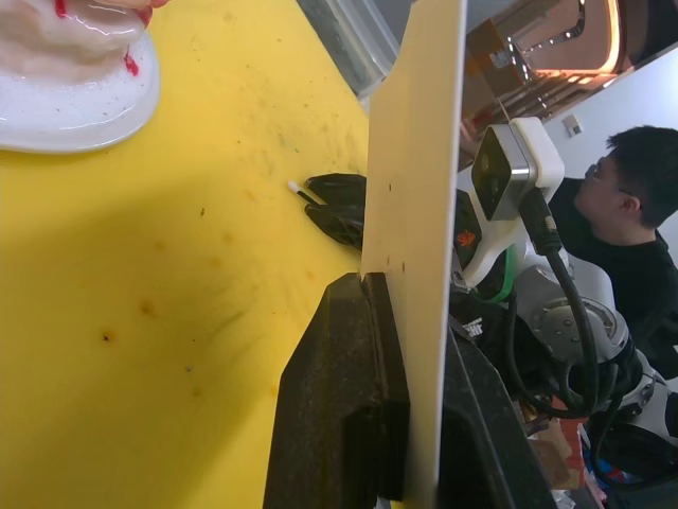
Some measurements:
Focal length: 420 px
Input: Can you tell if the person located at <636, 211> is more than 2000 mm away from the camera? Write 1 for yes and 0 for no.
Output: 0
Input: what is the distance from camera to the surface at <635, 417> minus the distance to the surface at <280, 410>
[mm] A rough figure will do.
Output: Around 218 mm
Input: Please tell me the depth of the surface at <195, 238> as seen from the camera. [mm] A rough figure will do.
Output: Around 159 mm
Input: Which has the larger distance to the camera, the surface at <343, 370> or the surface at <525, 306>?
Output: The surface at <525, 306>
Input: Tell me the distance from the viewpoint to the surface at <118, 399>. [mm] A rough figure will do.
Output: Around 109 mm
